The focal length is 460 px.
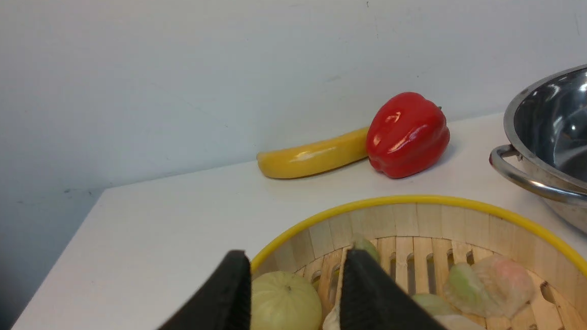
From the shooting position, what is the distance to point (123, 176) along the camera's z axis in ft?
1.979

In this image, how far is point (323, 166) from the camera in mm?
508

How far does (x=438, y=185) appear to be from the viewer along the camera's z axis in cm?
45.2

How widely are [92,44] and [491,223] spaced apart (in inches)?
17.75

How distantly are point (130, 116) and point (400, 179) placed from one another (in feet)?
1.086

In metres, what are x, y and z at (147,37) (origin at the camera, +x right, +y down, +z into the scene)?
(-0.164, -0.143, 0.516)

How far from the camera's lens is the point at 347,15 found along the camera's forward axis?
0.508 m

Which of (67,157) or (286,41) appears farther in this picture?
(67,157)

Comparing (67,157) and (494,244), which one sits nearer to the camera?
(494,244)

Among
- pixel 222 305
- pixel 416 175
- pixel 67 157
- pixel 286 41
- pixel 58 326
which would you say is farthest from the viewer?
pixel 67 157

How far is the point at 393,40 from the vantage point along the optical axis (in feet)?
1.711

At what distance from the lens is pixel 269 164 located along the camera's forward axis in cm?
51.9

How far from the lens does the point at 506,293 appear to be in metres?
0.290

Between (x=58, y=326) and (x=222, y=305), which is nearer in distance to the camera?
(x=222, y=305)

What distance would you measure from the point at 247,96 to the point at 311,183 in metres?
0.136

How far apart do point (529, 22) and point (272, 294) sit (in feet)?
1.409

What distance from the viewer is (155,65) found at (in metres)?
0.532

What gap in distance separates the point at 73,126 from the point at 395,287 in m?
0.560

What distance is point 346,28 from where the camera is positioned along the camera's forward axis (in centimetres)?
51.5

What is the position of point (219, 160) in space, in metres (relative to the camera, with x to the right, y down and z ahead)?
(-0.096, -0.006, 0.594)

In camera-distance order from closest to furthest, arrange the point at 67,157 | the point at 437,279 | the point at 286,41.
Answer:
the point at 437,279
the point at 286,41
the point at 67,157

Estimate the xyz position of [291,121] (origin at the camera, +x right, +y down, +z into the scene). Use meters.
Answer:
(-0.002, -0.054, 0.568)

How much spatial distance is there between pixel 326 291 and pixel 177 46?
33.2cm
